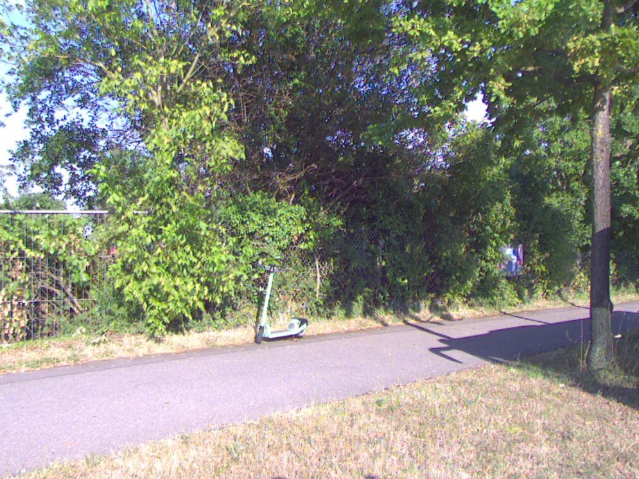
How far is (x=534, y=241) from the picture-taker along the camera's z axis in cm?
2003

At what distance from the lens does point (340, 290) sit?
1245 cm

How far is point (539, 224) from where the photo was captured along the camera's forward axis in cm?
2051

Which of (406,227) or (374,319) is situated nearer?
(374,319)

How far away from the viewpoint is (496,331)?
12484 mm

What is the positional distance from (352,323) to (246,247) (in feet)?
11.2

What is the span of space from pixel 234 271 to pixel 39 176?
14.3 feet

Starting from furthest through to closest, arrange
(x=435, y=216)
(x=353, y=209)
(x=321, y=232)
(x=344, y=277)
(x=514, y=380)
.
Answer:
(x=435, y=216)
(x=353, y=209)
(x=344, y=277)
(x=321, y=232)
(x=514, y=380)

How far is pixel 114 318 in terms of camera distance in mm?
9106

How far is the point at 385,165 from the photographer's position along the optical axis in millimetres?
14118

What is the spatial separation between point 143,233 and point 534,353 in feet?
19.9

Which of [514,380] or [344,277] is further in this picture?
[344,277]

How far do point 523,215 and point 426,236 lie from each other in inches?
252

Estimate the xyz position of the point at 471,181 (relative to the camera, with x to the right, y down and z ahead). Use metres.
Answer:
(3.47, -1.28, 15.39)

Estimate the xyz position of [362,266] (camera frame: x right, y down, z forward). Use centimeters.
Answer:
(84, 52, 1299)

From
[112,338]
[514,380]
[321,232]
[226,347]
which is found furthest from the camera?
[321,232]

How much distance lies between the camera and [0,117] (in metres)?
9.09

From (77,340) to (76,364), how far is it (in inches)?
36.6

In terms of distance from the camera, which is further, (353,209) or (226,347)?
(353,209)

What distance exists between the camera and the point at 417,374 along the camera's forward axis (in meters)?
7.62

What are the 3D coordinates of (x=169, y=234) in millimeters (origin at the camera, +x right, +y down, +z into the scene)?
(-2033, -65, 8446)

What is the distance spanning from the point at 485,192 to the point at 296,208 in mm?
5187

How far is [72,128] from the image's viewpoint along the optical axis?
1030 cm
